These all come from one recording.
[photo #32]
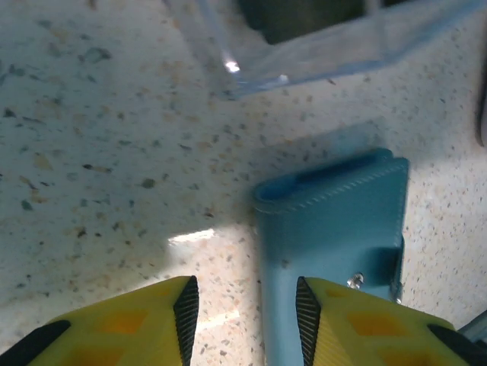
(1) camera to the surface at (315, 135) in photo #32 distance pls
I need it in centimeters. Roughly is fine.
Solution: about 12 centimeters
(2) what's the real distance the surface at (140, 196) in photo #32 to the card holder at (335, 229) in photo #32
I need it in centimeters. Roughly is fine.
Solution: about 7 centimeters
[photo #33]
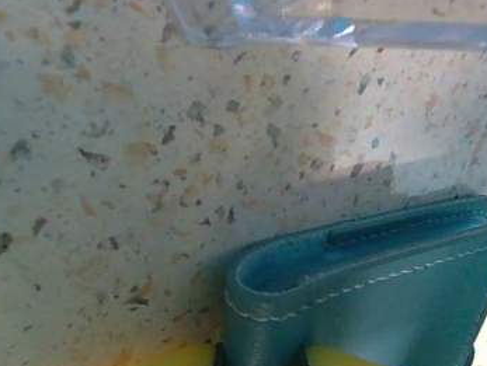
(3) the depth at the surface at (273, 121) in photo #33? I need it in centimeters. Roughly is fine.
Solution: about 8 centimeters
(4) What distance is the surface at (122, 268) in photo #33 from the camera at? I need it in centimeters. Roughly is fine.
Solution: about 8 centimeters
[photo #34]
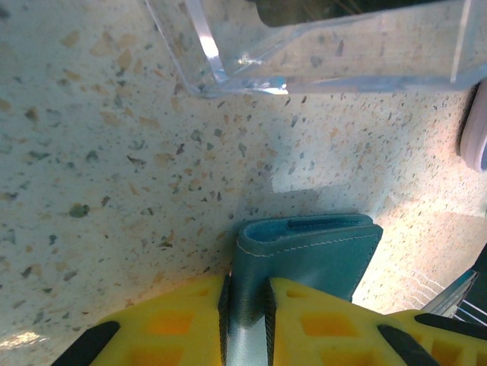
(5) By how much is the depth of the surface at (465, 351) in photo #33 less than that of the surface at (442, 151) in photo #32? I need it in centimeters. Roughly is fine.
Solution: 5 centimeters
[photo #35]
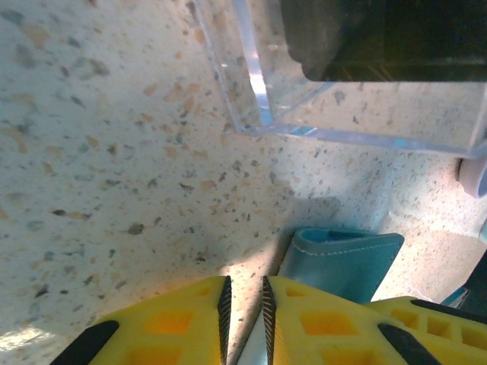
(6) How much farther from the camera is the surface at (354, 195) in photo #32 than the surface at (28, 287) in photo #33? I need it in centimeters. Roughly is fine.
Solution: 4 centimeters
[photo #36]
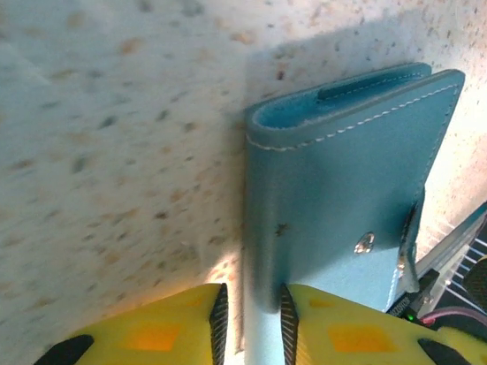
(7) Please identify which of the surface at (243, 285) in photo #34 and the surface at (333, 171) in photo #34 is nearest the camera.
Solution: the surface at (243, 285) in photo #34
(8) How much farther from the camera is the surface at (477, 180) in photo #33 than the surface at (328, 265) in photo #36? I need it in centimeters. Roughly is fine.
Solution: 3 centimeters
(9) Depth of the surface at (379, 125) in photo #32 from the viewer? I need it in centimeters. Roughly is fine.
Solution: about 14 centimeters
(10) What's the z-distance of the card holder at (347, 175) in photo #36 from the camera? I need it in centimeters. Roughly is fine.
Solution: about 8 centimeters
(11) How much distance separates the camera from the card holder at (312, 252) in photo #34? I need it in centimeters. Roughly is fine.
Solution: about 9 centimeters
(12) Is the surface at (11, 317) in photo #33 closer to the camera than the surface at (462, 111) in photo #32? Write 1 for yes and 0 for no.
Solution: 1
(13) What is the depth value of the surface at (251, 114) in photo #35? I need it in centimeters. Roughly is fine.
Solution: about 8 centimeters
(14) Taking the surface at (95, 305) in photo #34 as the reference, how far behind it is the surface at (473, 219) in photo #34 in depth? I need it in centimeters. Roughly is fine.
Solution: about 24 centimeters
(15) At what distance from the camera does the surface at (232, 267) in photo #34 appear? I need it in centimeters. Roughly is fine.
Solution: about 9 centimeters
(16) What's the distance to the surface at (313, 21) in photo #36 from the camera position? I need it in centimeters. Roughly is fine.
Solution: about 8 centimeters
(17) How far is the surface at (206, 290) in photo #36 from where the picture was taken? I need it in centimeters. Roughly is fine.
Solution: about 8 centimeters
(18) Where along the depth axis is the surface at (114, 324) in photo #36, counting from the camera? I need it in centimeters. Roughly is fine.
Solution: about 7 centimeters
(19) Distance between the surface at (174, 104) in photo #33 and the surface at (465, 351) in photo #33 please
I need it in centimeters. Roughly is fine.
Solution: about 10 centimeters
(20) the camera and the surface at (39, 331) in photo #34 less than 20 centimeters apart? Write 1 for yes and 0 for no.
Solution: 1
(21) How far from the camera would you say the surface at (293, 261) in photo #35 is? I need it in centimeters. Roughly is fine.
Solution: about 10 centimeters
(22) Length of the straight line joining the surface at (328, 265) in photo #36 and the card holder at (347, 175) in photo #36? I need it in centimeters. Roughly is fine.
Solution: about 3 centimeters
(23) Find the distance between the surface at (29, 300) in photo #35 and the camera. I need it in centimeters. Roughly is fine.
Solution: about 6 centimeters
